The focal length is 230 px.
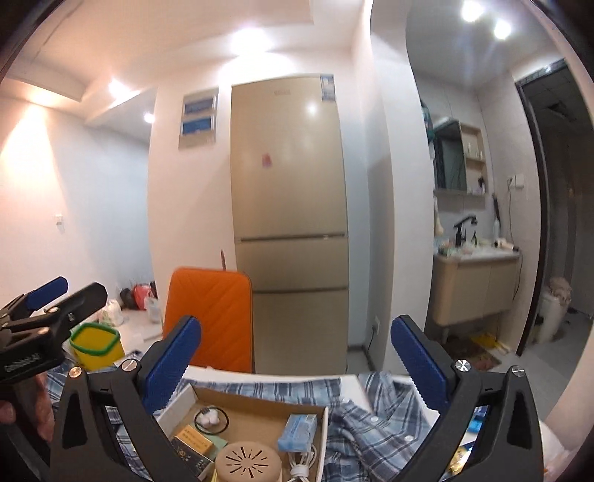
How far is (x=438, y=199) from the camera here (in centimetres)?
141.2

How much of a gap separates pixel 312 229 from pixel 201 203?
93.4 centimetres

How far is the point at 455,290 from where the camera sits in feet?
3.453

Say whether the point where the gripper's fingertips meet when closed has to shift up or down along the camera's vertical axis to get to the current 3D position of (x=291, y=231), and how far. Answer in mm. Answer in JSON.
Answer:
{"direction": "up", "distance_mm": 120}

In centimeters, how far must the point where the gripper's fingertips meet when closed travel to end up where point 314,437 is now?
27.4

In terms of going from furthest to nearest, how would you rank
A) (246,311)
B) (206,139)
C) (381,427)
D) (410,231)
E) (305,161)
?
(206,139) → (410,231) → (305,161) → (246,311) → (381,427)

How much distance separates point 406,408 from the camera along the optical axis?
269 millimetres

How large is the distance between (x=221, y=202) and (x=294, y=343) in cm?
103.7

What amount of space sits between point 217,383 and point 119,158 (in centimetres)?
329.1

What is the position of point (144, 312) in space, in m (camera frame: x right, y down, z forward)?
(-1.884, 0.768, 2.283)

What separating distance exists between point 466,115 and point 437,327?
5.963 feet

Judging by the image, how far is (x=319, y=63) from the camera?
1.313m

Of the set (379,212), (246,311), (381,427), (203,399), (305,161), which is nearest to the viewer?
(381,427)

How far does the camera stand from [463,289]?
1051 mm

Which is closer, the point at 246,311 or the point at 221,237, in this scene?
the point at 246,311

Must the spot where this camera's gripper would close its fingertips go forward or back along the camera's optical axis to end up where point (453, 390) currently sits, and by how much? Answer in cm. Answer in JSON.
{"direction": "back", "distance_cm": 7.6}

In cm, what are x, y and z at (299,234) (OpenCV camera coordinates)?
(1.3, -6.7, 99.6)

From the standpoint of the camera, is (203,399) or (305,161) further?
(305,161)

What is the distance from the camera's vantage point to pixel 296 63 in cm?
132.0

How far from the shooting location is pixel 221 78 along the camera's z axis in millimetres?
1353

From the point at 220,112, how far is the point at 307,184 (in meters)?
1.050

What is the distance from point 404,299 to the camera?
3.583 ft

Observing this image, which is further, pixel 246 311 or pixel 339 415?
pixel 246 311

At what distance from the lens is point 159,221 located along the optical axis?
1.535 meters

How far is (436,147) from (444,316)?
3.863 feet

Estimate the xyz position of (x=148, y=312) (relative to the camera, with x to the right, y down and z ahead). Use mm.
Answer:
(-1625, 678, 2053)

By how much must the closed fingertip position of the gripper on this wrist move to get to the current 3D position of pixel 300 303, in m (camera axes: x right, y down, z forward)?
(0.016, 0.208, 0.909)
